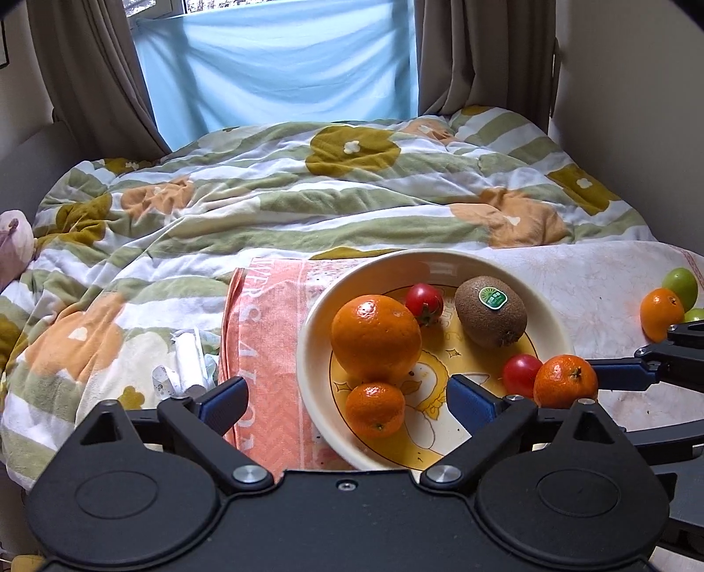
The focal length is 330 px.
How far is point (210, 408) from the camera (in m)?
0.103
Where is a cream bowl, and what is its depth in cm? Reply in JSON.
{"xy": [317, 317], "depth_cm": 23.8}
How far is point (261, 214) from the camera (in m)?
0.706
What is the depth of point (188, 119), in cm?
118.1
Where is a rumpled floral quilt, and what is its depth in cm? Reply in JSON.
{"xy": [308, 189], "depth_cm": 73.1}
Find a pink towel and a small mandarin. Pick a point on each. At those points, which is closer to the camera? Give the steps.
Pink towel: at (269, 335), depth ≈ 27.2 cm
Small mandarin: at (374, 409), depth ≈ 18.3 cm
Compare the depths: 18.3 < 27.2
Closer: small mandarin
